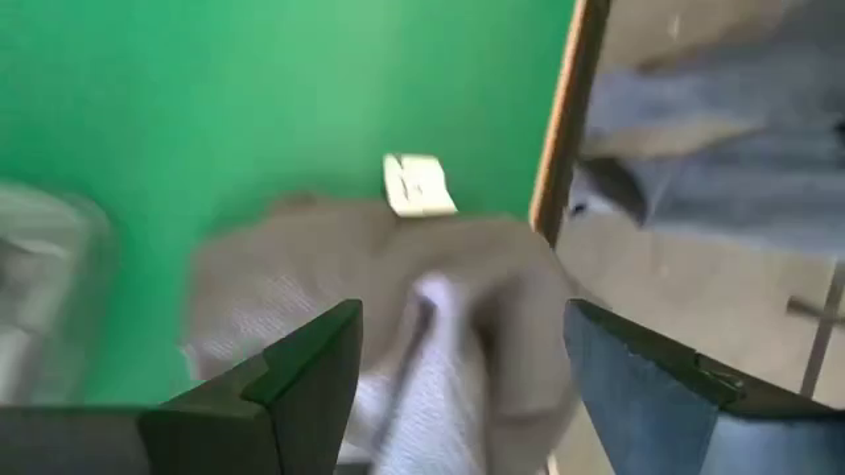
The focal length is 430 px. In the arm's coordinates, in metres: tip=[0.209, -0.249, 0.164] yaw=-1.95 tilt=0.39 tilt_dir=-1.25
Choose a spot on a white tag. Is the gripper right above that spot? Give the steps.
White tag: pixel (415, 177)
Where the gripper would land: (360, 246)
Gap right in the picture ≈ 0.032 m
Gap up in the picture ≈ 0.044 m
Picture right, in the arm's axes = (cos(yaw), sin(yaw)) = (cos(-1.95), sin(-1.95)) = (-0.370, -0.929)
Picture up, in the arm's axes = (-sin(yaw), cos(yaw)) = (0.929, -0.370)
Move = gap right × picture right + gap up × picture up = 0.032 × (-0.370, -0.929) + 0.044 × (0.929, -0.370) = (0.029, -0.046) m
Goal = tip + move = (0.209, -0.249) + (0.029, -0.046) = (0.238, -0.295) m
Length of the move = √(0.029² + (-0.046)²) = 0.054 m
Lined up (within 0.02 m)? 0.054 ≥ 0.02, so no
